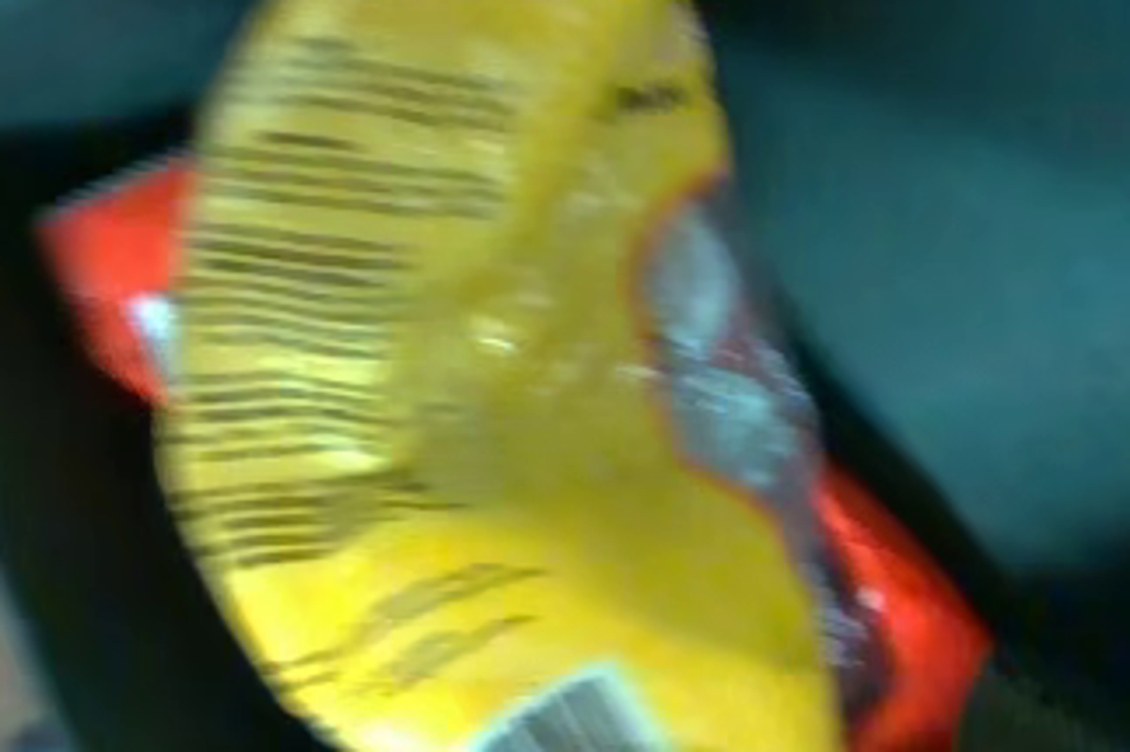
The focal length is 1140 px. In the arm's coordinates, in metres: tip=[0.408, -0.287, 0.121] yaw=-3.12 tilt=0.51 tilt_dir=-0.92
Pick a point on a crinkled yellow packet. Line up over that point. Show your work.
Crinkled yellow packet: pixel (463, 369)
Where the gripper would land: (433, 649)
Error right in the image ≈ -0.002 m
Error up in the image ≈ 0.025 m
Image right, in the arm's axes = (cos(yaw), sin(yaw)) = (cos(-3.12), sin(-3.12)) = (-1.000, -0.022)
Image up, in the arm's axes = (-sin(yaw), cos(yaw)) = (0.022, -1.000)
Move = error right × image right + error up × image up = -0.002 × (-1.000, -0.022) + 0.025 × (0.022, -1.000) = (0.003, -0.025) m
Target = tip + move = (0.408, -0.287) + (0.003, -0.025) = (0.411, -0.312) m
Length of the move = √(0.003² + (-0.025)²) = 0.025 m
Lined up before the move (within 0.02 m)? 0.025 ≥ 0.02, so no
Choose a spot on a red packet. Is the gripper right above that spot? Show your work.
Red packet: pixel (900, 631)
Where the gripper would land: (433, 649)
Error right in the image ≈ 0.049 m
Error up in the image ≈ -0.018 m
Image right, in the arm's axes = (cos(yaw), sin(yaw)) = (cos(-3.12), sin(-3.12)) = (-1.000, -0.022)
Image up, in the arm's axes = (-sin(yaw), cos(yaw)) = (0.022, -1.000)
Move = error right × image right + error up × image up = 0.049 × (-1.000, -0.022) + (-0.018) × (0.022, -1.000) = (-0.049, 0.017) m
Target = tip + move = (0.408, -0.287) + (-0.049, 0.017) = (0.359, -0.270) m
Length of the move = √((-0.049)² + 0.017²) = 0.052 m
Lined up (within 0.02 m)? 0.052 ≥ 0.02, so no
